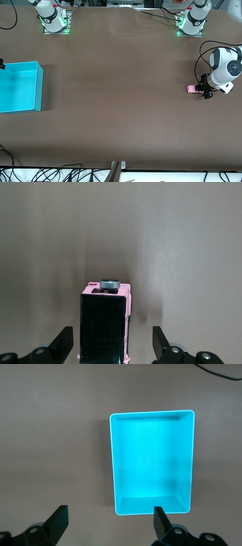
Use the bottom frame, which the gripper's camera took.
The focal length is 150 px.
Measured sideways from the fingers, the position of the turquoise bin at column 151, row 459 is 0.124 m right.
Along the gripper's pointing direction, the turquoise bin at column 151, row 459 lies ahead of the fingertips by 0.380 m.
